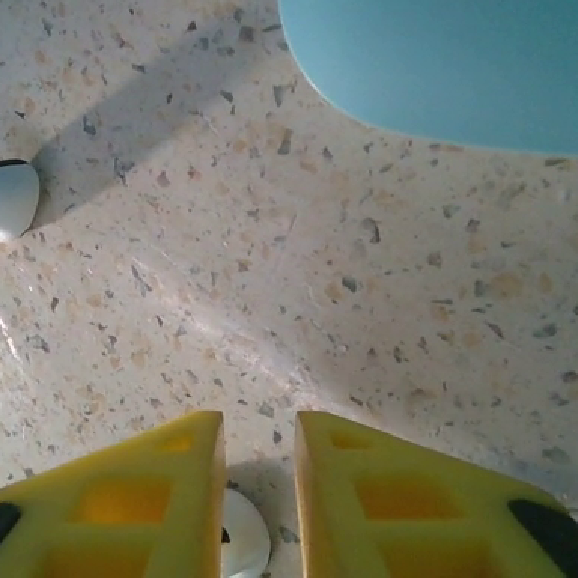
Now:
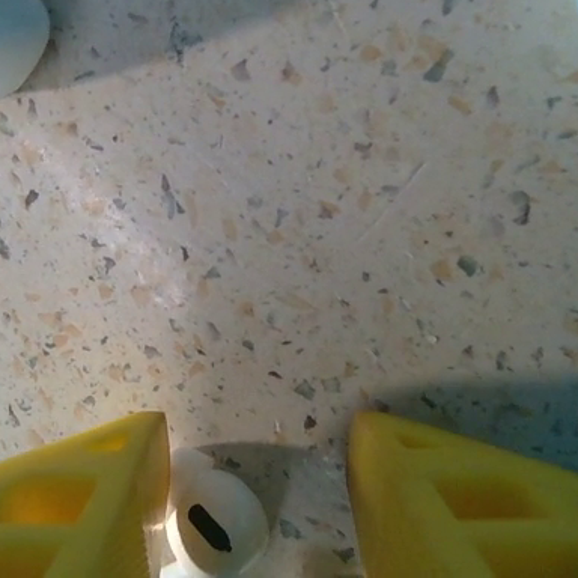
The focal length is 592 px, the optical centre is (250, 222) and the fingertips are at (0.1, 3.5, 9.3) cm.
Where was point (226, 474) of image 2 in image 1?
[231, 495]
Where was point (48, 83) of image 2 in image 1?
[48, 218]
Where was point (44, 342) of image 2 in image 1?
[83, 411]
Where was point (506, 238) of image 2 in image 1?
[369, 256]
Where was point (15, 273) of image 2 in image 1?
[55, 362]
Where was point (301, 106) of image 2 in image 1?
[206, 193]
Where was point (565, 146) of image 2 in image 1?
[387, 177]
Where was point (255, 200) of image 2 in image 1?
[194, 269]
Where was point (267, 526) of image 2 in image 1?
[268, 533]
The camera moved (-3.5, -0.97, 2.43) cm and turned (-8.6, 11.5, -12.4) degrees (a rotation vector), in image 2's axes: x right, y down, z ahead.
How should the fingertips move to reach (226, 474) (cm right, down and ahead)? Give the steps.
In image 1: (231, 495)
Lens distortion: small
With the camera's turn undone = (231, 495) rotated by (8.6, -11.5, 12.4) degrees = (66, 379)
Disparity in x = 66 - 226 = -160 px
Pixels from centre = 66 - 250 = -184 px
Depth = (focal length * move right - pixels from centre * move ahead) / disparity = (592 * (-3.5) - (-184) * 2.43) / (-160) = (-2072 - (-447.12)) / (-160) = -1624.88 / (-160) = 10.2 cm
Right of the camera = (x - centre x) * depth / focal length = (226 - 250) * 10.2 / 592 = -0.4 cm
Down from the camera = (y - centre y) * depth / focal length = (474 - 222) * 10.2 / 592 = 4.3 cm
Offset = (right, down, depth) - fingertips = (-0.4, 4.3, 10.2) - (0.1, 3.5, 9.3) = (-0.5, 0.8, 0.9) cm
If I closed now, would that point be between the fingertips? maybe
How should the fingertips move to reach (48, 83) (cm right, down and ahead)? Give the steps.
In image 1: (48, 218)
Lens distortion: small
With the camera's turn undone = (48, 218) rotated by (8.6, -11.5, 12.4) degrees = (-85, 61)
Disparity in x = -85 - 48 = -133 px
Pixels from centre = -85 - 250 = -335 px
Depth = (focal length * move right - pixels from centre * move ahead) / disparity = (592 * (-3.5) - (-335) * 2.43) / (-133) = (-2072 - (-814.05)) / (-133) = -1257.95 / (-133) = 9.5 cm
Right of the camera = (x - centre x) * depth / focal length = (48 - 250) * 9.5 / 592 = -3.2 cm
Down from the camera = (y - centre y) * depth / focal length = (83 - 222) * 9.5 / 592 = -2.2 cm
Offset = (right, down, depth) - fingertips = (-3.2, -2.2, 9.5) - (0.1, 3.5, 9.3) = (-3.3, -5.7, 0.2) cm
If I closed now, would that point be between the fingertips? no
